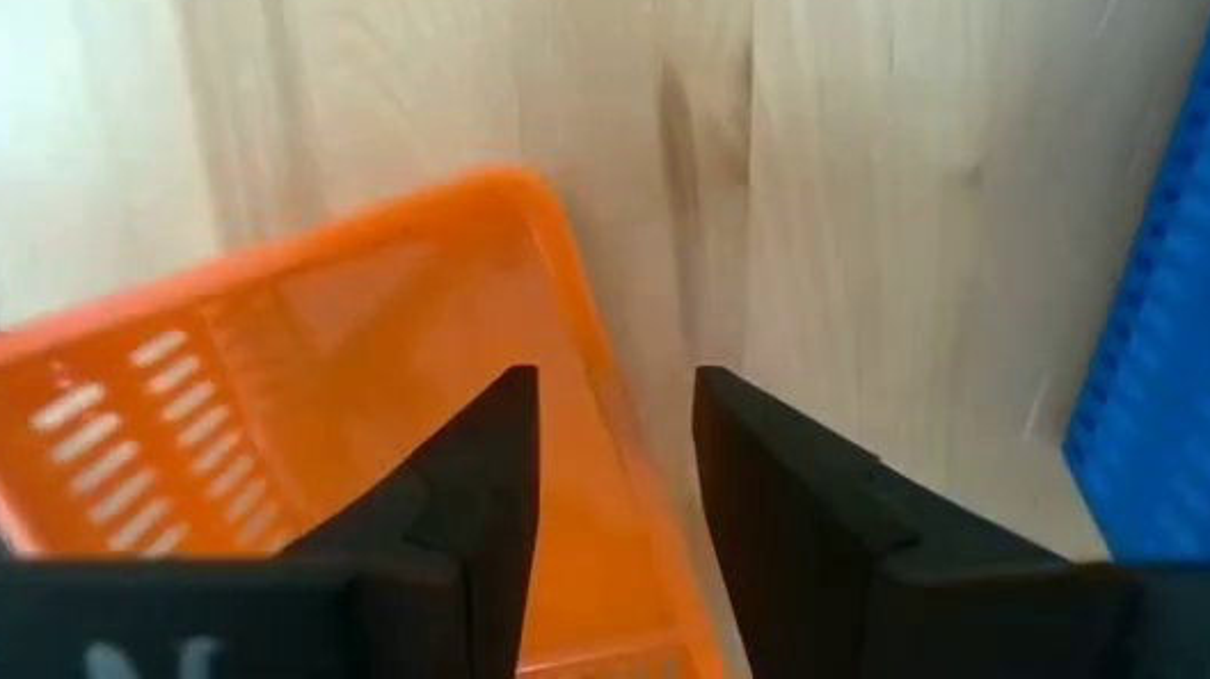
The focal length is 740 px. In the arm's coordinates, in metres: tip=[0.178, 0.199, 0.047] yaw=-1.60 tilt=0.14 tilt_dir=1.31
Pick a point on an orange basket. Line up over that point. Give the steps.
Orange basket: pixel (170, 424)
Going straight down, the gripper lands at: (643, 276)
Error right in the picture ≈ -0.095 m
Error up in the picture ≈ -0.028 m
Picture right, in the arm's axes = (cos(yaw), sin(yaw)) = (cos(-1.60), sin(-1.60)) = (-0.029, -1.000)
Picture up, in the arm's axes = (-sin(yaw), cos(yaw)) = (1.000, -0.029)
Move = error right × picture right + error up × picture up = -0.095 × (-0.029, -1.000) + (-0.028) × (1.000, -0.029) = (-0.025, 0.096) m
Goal = tip + move = (0.178, 0.199) + (-0.025, 0.096) = (0.153, 0.295) m
Distance to move = √((-0.025)² + 0.096²) = 0.099 m
Lined up before moving (within 0.02 m)? 0.099 ≥ 0.02, so no
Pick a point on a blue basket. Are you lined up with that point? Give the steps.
Blue basket: pixel (1181, 419)
Going straight down, the gripper lands at: (643, 276)
Error right in the picture ≈ 0.092 m
Error up in the picture ≈ -0.010 m
Picture right, in the arm's axes = (cos(yaw), sin(yaw)) = (cos(-1.60), sin(-1.60)) = (-0.029, -1.000)
Picture up, in the arm's axes = (-sin(yaw), cos(yaw)) = (1.000, -0.029)
Move = error right × picture right + error up × picture up = 0.092 × (-0.029, -1.000) + (-0.010) × (1.000, -0.029) = (-0.013, -0.092) m
Goal = tip + move = (0.178, 0.199) + (-0.013, -0.092) = (0.165, 0.107) m
Distance to move = √((-0.013)² + (-0.092)²) = 0.093 m
Lined up (within 0.02 m)? 0.093 ≥ 0.02, so no
